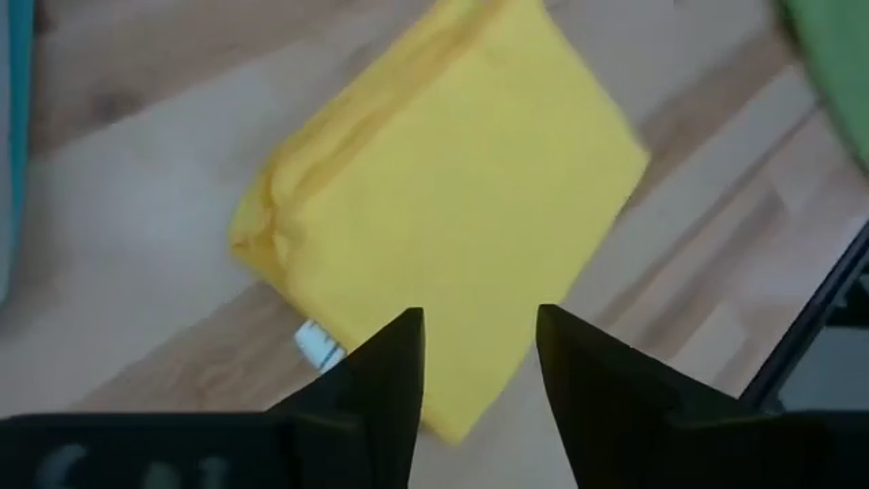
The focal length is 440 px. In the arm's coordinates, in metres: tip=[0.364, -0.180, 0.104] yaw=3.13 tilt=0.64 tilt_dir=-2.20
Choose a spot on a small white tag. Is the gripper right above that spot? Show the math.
Small white tag: pixel (317, 344)
Where the gripper would land: (369, 323)
Gap right in the image ≈ -0.024 m
Gap up in the image ≈ -0.009 m
Image right, in the arm's axes = (cos(yaw), sin(yaw)) = (cos(3.13), sin(3.13)) = (-1.000, 0.012)
Image up, in the arm's axes = (-sin(yaw), cos(yaw)) = (-0.012, -1.000)
Move = gap right × image right + gap up × image up = -0.024 × (-1.000, 0.012) + (-0.009) × (-0.012, -1.000) = (0.024, 0.009) m
Goal = tip + move = (0.364, -0.180) + (0.024, 0.009) = (0.388, -0.171) m
Length of the move = √(0.024² + 0.009²) = 0.026 m
Lined up (within 0.02 m)? 0.026 ≥ 0.02, so no
